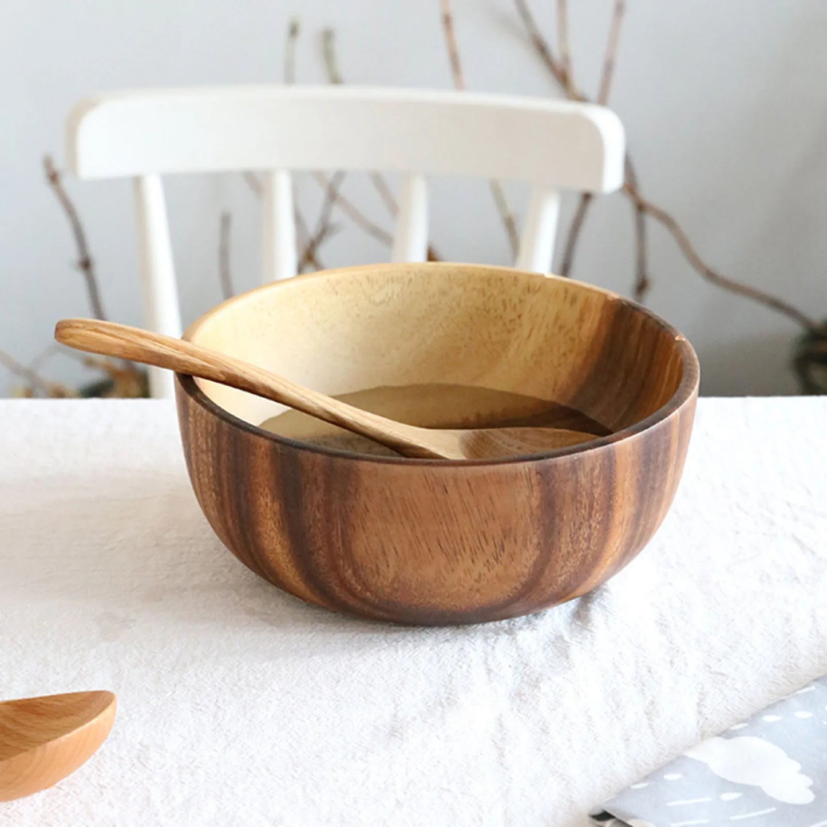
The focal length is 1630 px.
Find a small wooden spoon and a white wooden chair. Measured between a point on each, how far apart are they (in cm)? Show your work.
Small wooden spoon: pixel (307, 397), depth: about 61.7 cm
White wooden chair: pixel (336, 144), depth: about 97.3 cm
Gap across the image: about 15.5 cm
Depth gap = 97.3 - 61.7 = 35.6 cm
Straight-line distance = sqrt(gap across the image^2 + depth gap^2) = sqrt(15.5^2 + 35.6^2) = 38.8 cm
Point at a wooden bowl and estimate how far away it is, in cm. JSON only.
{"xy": [440, 503], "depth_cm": 55.2}
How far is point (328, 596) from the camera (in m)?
0.59
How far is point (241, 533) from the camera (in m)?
0.58
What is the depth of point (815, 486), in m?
0.72
